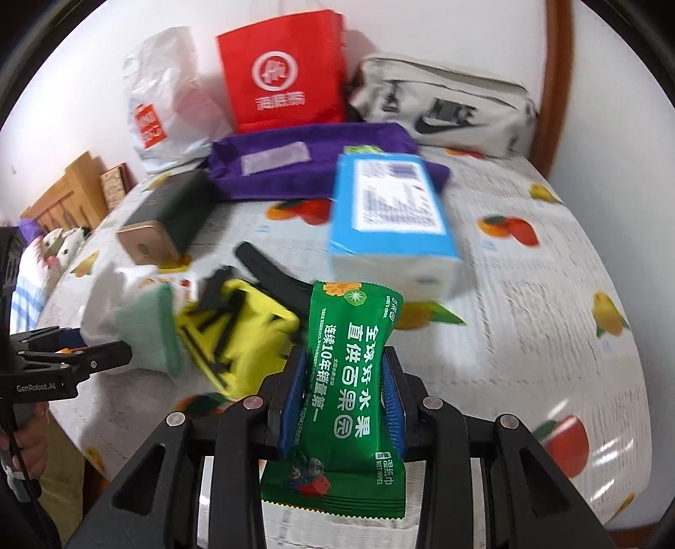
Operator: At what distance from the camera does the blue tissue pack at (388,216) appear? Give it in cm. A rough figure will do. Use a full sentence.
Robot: From the viewpoint of this photo, the blue tissue pack at (388,216) is 18 centimetres away.
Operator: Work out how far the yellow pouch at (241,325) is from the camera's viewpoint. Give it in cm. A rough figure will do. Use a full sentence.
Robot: The camera's distance to the yellow pouch at (241,325) comes out to 18 centimetres.
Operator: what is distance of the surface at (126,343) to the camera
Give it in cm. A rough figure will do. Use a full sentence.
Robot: Seen from the camera, the surface at (126,343) lies at a depth of 14 centimetres.
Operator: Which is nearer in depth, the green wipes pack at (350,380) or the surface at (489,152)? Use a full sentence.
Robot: Checking the green wipes pack at (350,380) against the surface at (489,152), the one with less depth is the green wipes pack at (350,380).
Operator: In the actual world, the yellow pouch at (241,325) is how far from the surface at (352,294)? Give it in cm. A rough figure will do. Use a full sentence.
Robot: Taking depth into account, the yellow pouch at (241,325) and the surface at (352,294) are 10 centimetres apart.
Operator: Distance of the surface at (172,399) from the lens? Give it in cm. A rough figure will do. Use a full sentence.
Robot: The estimated depth of the surface at (172,399) from the camera is 16 centimetres.
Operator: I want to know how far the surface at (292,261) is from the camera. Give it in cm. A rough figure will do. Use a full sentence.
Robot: The depth at the surface at (292,261) is 24 centimetres.
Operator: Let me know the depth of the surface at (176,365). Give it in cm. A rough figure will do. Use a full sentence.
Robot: The surface at (176,365) appears at a camera distance of 17 centimetres.
